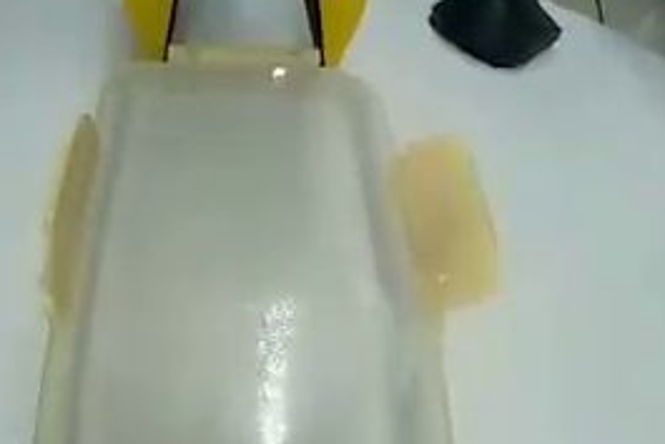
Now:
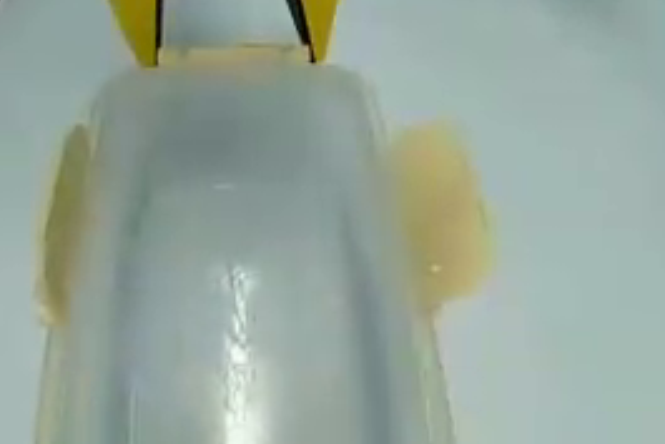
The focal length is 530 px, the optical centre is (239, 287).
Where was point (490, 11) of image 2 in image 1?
[655, 228]
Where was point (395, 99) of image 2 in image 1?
out of view
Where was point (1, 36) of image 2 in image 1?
out of view
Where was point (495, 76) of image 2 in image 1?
out of view
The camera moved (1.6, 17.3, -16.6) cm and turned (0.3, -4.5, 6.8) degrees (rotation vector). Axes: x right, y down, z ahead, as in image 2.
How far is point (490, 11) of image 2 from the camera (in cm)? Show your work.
Match in image 1: (655, 228)
Lens distortion: too large to triangulate
Depth ≈ 35.8 cm
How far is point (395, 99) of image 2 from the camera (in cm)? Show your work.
Match in image 1: out of view, so can't triangulate
Depth ≈ 29.5 cm
